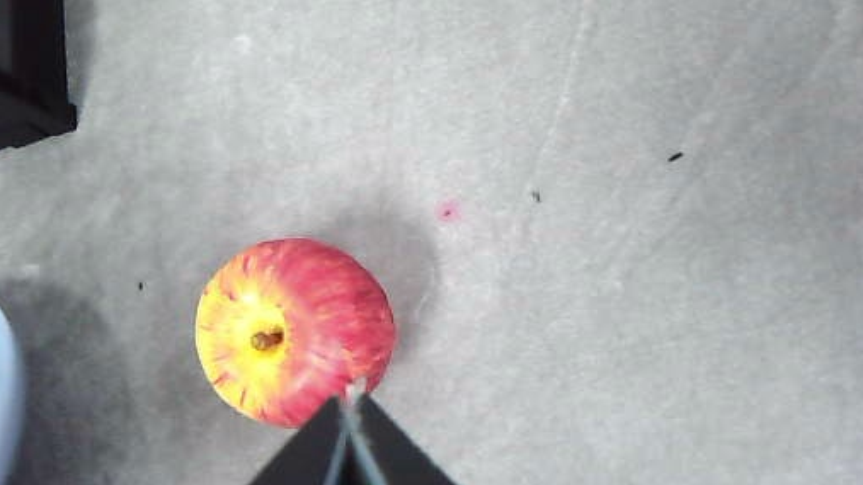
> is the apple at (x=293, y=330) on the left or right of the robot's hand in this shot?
left
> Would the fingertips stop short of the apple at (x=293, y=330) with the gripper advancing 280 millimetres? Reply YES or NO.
NO
